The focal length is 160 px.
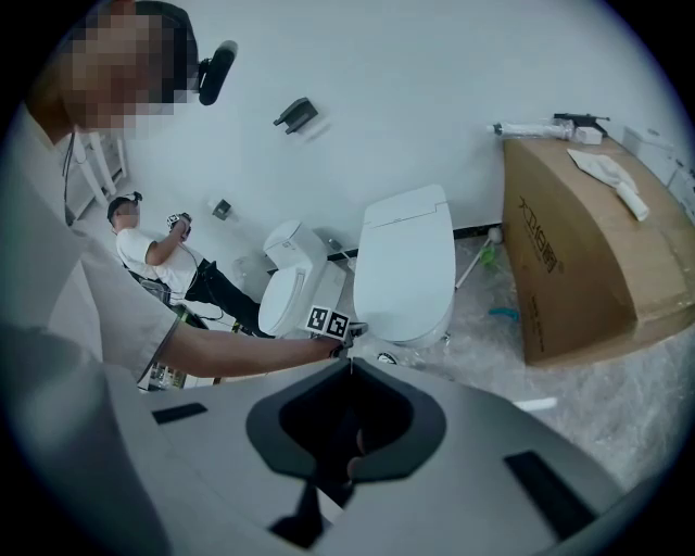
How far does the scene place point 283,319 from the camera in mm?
896

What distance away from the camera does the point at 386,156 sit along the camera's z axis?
687mm

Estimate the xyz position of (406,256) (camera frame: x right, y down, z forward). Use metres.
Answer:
(0.193, -0.082, 0.571)

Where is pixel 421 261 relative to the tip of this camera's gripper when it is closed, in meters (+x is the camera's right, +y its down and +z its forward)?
(0.240, -0.116, 0.423)

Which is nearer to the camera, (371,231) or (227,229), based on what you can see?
(371,231)

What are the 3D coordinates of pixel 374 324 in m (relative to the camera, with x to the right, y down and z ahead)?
(0.068, 0.144, 0.515)

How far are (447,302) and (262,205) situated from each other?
137.7cm

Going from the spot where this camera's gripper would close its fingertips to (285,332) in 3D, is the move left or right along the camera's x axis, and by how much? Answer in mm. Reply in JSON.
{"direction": "left", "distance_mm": 418}

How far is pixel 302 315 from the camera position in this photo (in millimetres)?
1028

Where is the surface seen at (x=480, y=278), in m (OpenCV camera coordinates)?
(0.738, -0.006, 0.810)

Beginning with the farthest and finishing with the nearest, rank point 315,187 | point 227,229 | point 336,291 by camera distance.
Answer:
point 227,229, point 336,291, point 315,187

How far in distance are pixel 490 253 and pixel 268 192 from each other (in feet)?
4.934

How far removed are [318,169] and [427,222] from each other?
66.8cm

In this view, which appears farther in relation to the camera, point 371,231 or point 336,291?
point 336,291

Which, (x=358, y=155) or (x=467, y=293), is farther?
(x=467, y=293)

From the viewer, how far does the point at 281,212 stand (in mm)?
1166

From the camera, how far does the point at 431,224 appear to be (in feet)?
1.884

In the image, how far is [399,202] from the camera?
2.407ft

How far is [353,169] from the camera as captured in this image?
2.580 ft

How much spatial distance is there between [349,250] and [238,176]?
104.0cm

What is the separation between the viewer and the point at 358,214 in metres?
1.053

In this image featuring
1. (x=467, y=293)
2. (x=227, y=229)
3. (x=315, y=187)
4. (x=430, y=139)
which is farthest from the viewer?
(x=227, y=229)

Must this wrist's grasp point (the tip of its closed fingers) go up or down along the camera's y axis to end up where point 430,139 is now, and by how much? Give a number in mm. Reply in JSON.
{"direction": "up", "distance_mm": 679}

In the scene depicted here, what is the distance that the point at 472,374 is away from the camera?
24.38 inches

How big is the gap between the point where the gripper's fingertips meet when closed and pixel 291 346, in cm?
29.8

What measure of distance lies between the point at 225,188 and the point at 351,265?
120.9 cm

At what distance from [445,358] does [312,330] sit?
731 mm
